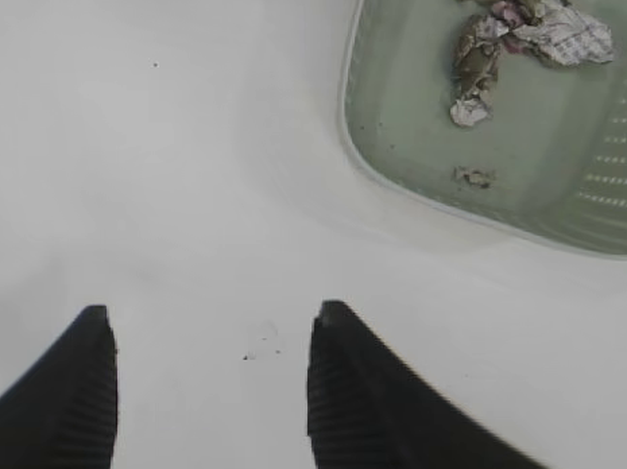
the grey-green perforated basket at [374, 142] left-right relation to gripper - right
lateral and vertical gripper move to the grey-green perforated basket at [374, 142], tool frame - right by 9.2 cm, then down by 5.3 cm
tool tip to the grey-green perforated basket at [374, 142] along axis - 22.7 cm
